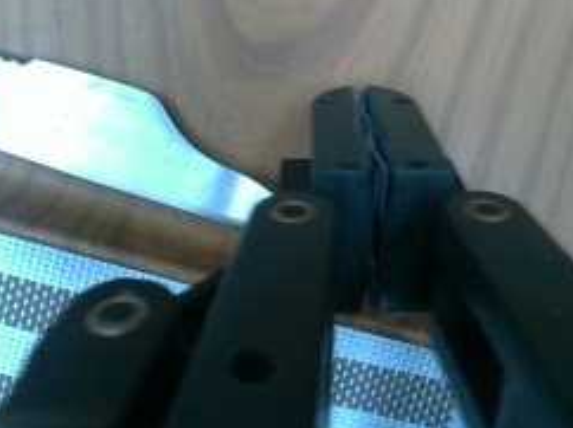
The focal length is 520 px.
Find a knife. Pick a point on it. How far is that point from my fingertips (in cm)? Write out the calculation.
Where the fingertips would meet: pixel (370, 160), depth ~ 11.2 cm
Knife: pixel (46, 112), depth ~ 10.7 cm
Ahead = object depth - fingertip depth = 10.7 - 11.2 = -0.5 cm
Right of the fingertips ~ -6.8 cm
Down from the fingertips ~ -1.0 cm
Distance = sqrt(ahead**2 + right**2 + down**2) = sqrt((-0.5)**2 + (-6.8)**2 + (-1.0)**2) = 6.9 cm
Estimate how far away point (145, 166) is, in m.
0.11
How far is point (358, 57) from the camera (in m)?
0.11
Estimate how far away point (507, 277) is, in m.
0.06
